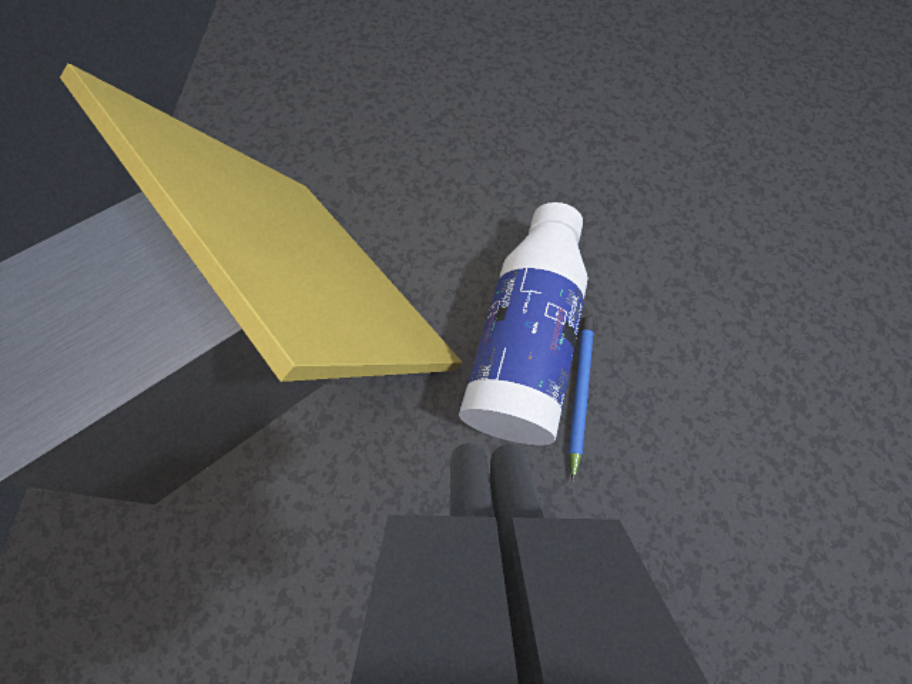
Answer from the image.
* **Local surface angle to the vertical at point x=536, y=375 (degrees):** 76°
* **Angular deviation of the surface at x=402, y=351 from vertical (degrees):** 32°
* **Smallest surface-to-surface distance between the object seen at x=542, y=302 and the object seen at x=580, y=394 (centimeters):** 1.2 cm
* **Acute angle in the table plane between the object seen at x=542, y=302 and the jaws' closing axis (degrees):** 75°
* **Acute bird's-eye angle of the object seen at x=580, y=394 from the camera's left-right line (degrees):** 78°
